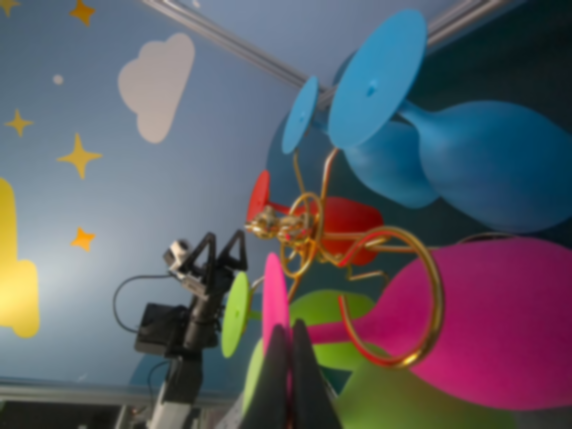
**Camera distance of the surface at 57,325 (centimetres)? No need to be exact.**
67 cm.

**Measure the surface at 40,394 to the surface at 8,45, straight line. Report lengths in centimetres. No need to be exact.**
83 cm.

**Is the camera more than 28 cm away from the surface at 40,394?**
Yes.

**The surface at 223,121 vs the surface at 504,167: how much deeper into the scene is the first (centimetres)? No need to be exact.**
59 cm.

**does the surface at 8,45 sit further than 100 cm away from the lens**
No.

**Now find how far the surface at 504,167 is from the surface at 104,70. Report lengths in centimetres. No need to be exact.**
85 cm.

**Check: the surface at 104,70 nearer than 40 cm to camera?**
No.

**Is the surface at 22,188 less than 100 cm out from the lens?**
Yes.

